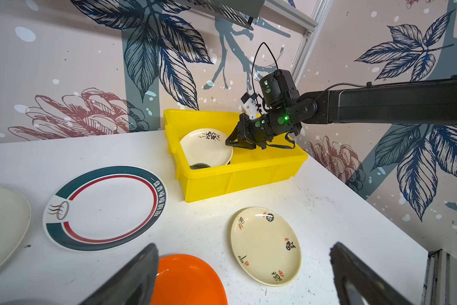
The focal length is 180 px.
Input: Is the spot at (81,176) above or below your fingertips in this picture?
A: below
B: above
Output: B
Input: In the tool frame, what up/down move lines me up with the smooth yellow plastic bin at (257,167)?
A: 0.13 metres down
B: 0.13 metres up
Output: A
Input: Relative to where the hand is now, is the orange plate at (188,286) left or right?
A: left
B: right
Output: A
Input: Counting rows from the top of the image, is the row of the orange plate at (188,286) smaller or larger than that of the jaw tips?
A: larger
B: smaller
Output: A
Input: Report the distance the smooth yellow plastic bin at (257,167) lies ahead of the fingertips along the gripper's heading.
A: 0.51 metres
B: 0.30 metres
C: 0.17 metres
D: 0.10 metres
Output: B
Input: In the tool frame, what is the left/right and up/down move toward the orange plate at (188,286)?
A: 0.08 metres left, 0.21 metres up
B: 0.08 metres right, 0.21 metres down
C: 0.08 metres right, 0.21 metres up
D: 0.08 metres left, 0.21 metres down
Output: D
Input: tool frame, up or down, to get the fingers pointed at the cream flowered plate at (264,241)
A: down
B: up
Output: A
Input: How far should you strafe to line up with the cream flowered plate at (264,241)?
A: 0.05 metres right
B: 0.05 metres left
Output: A
